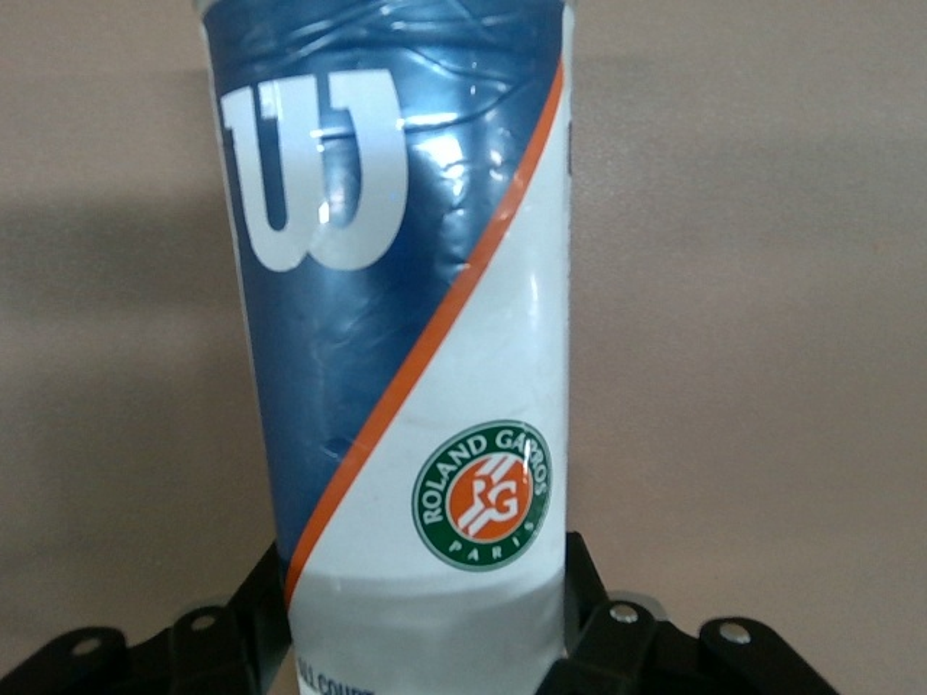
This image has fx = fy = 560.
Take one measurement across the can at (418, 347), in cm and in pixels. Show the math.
Physical span ≈ 6.1 cm
Edges: (251, 347), (567, 347)
Span in pixels = 567 - 251 = 316 px
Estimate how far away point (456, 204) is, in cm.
8.9
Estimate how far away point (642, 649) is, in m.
0.10
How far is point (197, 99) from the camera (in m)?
0.14
